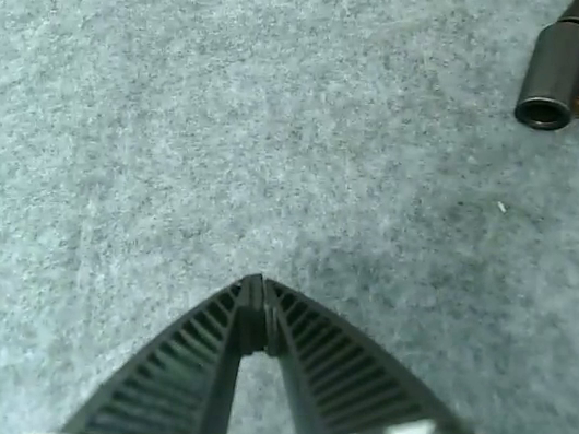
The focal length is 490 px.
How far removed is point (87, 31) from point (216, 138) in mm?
79

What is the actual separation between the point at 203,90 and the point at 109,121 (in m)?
0.04

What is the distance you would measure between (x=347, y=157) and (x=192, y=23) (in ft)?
0.30

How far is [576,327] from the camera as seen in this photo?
15.4 centimetres

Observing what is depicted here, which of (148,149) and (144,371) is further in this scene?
(148,149)

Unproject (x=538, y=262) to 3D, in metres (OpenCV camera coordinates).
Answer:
(0.081, 0.015, 0.161)

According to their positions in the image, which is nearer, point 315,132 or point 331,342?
point 331,342

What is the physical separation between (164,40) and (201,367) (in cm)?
15.4

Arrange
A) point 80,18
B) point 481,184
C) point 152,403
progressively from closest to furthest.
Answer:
point 152,403, point 481,184, point 80,18

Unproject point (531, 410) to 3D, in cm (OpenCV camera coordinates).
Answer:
(7.2, 5.8, 14.8)

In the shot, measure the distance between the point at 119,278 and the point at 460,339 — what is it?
0.12 m

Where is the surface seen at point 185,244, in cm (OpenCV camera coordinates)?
(-3.7, 1.0, 17.5)

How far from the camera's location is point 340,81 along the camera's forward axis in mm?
190

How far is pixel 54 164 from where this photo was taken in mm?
191

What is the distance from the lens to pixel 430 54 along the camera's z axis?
0.625 feet

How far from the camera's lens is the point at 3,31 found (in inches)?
8.47

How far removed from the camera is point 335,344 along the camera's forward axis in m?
0.10

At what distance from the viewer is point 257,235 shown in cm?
17.4

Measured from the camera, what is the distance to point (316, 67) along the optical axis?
0.19 metres

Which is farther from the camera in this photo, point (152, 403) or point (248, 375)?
point (248, 375)

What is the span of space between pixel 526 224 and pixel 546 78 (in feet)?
0.16

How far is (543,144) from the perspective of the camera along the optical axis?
174 mm

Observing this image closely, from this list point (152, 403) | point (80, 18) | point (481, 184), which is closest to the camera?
point (152, 403)
